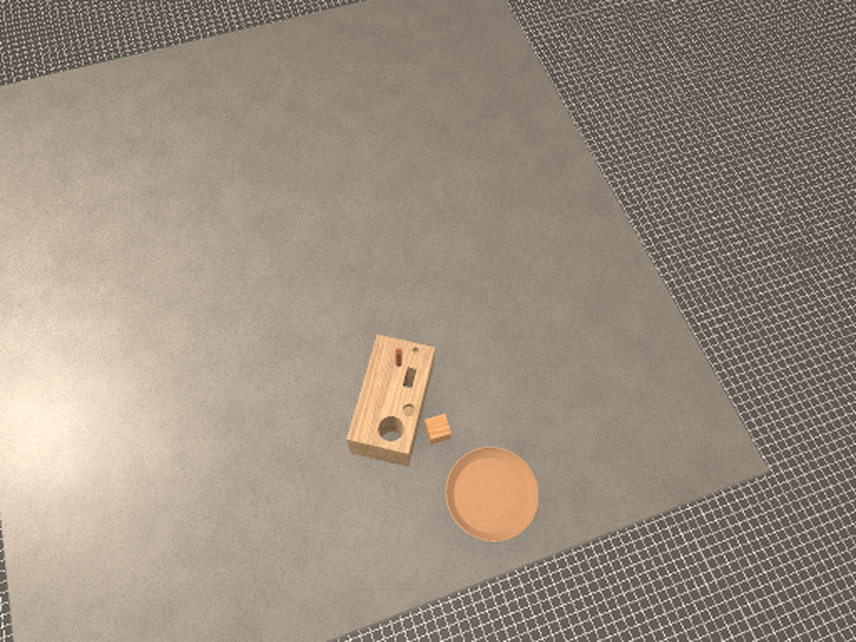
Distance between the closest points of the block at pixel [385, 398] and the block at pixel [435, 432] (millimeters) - 8 mm
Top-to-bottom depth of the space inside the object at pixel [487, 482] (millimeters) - 14 mm
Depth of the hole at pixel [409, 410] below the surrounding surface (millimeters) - 11 mm
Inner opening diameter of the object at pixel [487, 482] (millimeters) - 131 mm
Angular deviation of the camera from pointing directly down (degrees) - 25°
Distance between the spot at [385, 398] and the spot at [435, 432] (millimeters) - 94 mm
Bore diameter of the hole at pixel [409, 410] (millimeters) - 18 mm
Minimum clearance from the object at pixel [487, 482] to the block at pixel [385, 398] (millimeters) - 60 mm
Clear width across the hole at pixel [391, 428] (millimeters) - 36 mm
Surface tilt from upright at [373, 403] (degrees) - 90°
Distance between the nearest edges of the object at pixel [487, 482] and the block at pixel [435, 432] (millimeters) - 35 mm
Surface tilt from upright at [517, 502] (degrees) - 90°
